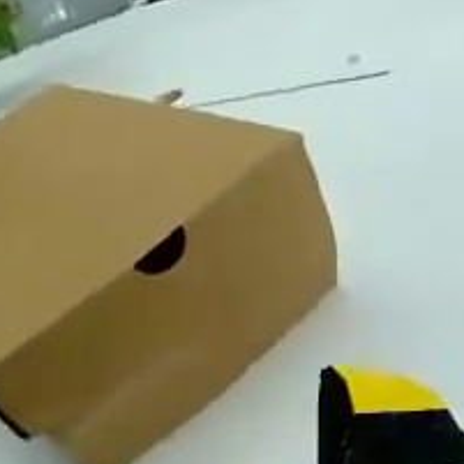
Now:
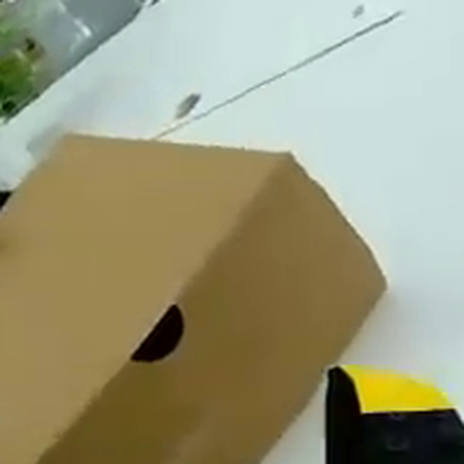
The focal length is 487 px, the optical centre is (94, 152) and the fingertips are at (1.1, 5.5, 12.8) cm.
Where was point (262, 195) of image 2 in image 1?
[269, 159]
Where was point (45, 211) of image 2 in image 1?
[27, 143]
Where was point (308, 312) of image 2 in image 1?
[278, 279]
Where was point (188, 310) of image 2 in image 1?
[190, 236]
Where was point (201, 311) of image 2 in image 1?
[198, 243]
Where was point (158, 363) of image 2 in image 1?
[154, 277]
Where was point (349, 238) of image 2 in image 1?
[324, 227]
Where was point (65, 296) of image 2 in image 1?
[52, 213]
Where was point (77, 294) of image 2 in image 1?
[67, 212]
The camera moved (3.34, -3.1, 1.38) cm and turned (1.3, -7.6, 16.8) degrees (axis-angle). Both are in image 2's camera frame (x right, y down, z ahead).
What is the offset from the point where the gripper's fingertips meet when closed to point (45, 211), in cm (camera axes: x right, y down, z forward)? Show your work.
Match in image 1: (27, 143)
Lens distortion: small
Without the rotation = (27, 143) rotated by (-1.3, 7.6, -16.8) degrees = (93, 164)
Parallax in x = 93 - 45 = 48 px
Pixels from centre = 93 - 94 = -1 px
Depth = (focal length * move right - pixels from centre * move ahead) / parallax = (487 * 3.34 - (-1) * 1.38) / 48 = (1626.58 - (-1.38)) / 48 = 1627.96 / 48 = 33.9 cm
Right of the camera = (x - centre x) * depth / focal length = (45 - 94) * 33.9 / 487 = -3.4 cm
Down from the camera = (y - centre y) * depth / focal length = (211 - 152) * 33.9 / 487 = 4.1 cm
From the fingertips = (right, down, depth) - fingertips = (-3.4, 4.1, 33.9) - (1.1, 5.5, 12.8) = (-4.5, -1.4, 21.1) cm
Would the fingertips close on that exact spot? no
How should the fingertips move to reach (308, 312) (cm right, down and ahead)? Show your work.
Match in image 1: (278, 279)
Lens distortion: too large to triangulate
Depth ~ 16.4 cm
Right of the camera ~ 8.1 cm
Down from the camera ~ 6.1 cm
From the fingertips = (right, down, depth) - fingertips = (8.1, 6.1, 16.4) - (1.1, 5.5, 12.8) = (7.0, 0.6, 3.6) cm
Would the fingertips close on that exact spot? no
